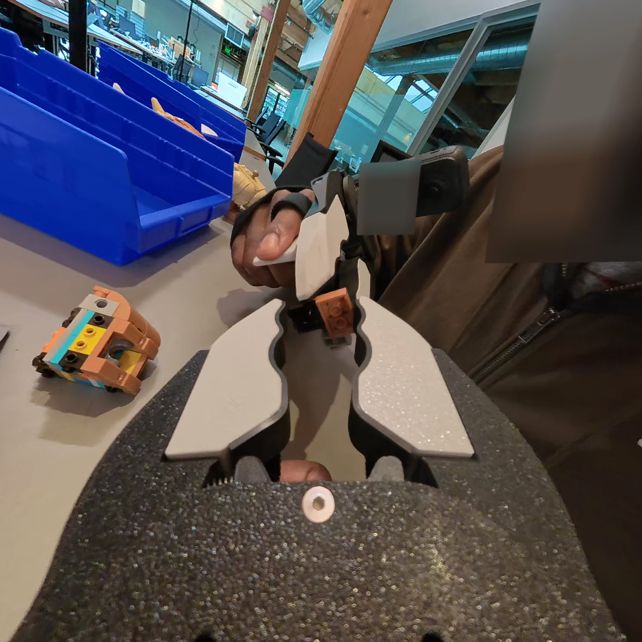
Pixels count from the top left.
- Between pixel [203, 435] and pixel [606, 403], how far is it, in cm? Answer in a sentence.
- My estimate is 25.3 cm.
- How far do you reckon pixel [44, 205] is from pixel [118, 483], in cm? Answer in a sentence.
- I get 28.0 cm.
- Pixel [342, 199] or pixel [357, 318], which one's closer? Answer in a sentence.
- It looks like pixel [357, 318] is nearer.
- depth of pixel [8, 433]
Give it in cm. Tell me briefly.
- Around 13.0 cm.
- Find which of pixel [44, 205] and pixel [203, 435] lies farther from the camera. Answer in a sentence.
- I think pixel [44, 205].
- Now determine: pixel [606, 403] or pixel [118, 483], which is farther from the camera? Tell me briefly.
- pixel [606, 403]
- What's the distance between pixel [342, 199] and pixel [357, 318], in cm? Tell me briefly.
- Close to 11.7 cm.
